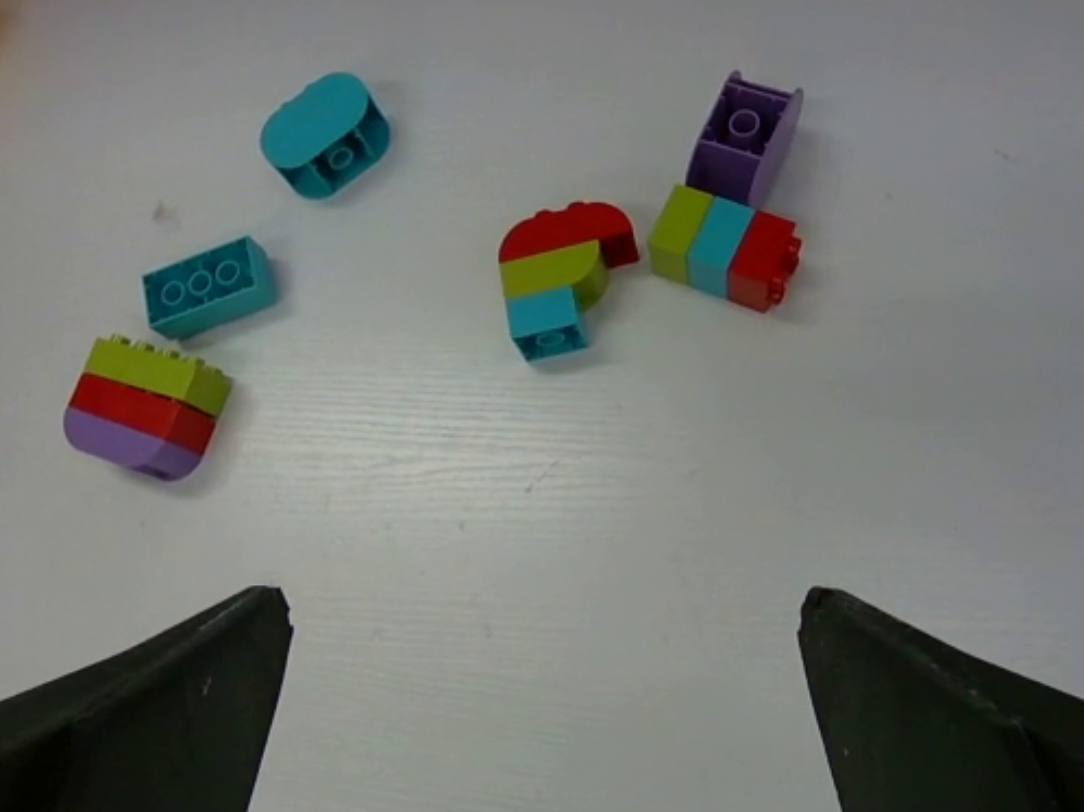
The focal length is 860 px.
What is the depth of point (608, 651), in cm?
37.6
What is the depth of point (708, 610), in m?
0.371
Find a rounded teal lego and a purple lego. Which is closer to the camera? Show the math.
Rounded teal lego: at (331, 131), depth ≈ 43.0 cm
Purple lego: at (747, 136), depth ≈ 37.4 cm
Compare the depths: 37.4 < 43.0
Closer to the camera: purple lego
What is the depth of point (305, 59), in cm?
48.3
